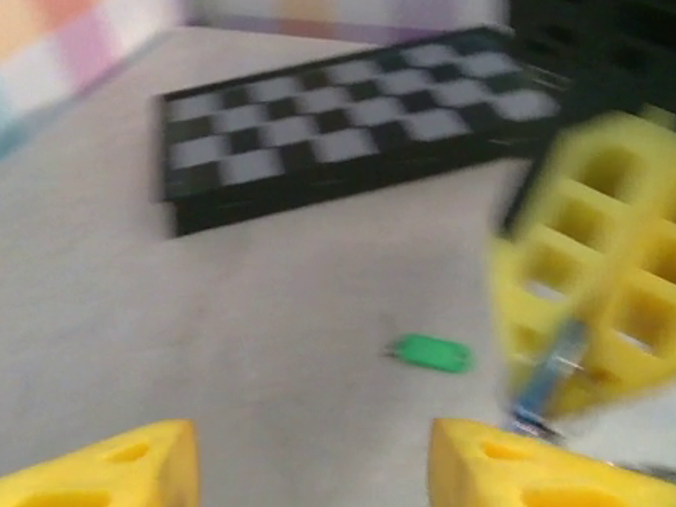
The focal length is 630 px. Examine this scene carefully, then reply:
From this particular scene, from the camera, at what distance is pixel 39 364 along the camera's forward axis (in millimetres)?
442

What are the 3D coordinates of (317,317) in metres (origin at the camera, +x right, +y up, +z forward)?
(-0.014, -0.045, 0.447)

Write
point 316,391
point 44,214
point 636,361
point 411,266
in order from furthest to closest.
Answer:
point 44,214
point 411,266
point 316,391
point 636,361

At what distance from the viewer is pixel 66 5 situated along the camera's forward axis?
2.316 ft

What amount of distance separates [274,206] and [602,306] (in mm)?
413

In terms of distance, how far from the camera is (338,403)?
39.6cm

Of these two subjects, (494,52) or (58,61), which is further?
(58,61)

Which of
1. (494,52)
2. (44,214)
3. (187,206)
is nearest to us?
(187,206)

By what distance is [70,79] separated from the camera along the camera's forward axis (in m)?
0.73

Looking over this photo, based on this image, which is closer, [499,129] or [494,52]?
[499,129]

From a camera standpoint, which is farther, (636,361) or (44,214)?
(44,214)

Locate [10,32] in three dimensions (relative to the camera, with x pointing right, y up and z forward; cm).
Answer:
(-35.3, 23.8, 64.9)

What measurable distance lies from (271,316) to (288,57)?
0.41 metres

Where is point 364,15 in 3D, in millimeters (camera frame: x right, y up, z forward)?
(35, 313, 814)

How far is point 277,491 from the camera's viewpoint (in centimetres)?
35.8

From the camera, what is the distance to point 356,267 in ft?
1.57

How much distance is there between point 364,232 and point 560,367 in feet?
1.24

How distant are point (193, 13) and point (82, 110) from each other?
276 mm

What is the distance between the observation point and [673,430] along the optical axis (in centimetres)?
36.1

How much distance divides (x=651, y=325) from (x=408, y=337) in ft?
0.96

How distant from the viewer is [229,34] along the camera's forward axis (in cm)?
81.6

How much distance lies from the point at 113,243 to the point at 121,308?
79 mm

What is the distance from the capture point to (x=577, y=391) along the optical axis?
13.2cm
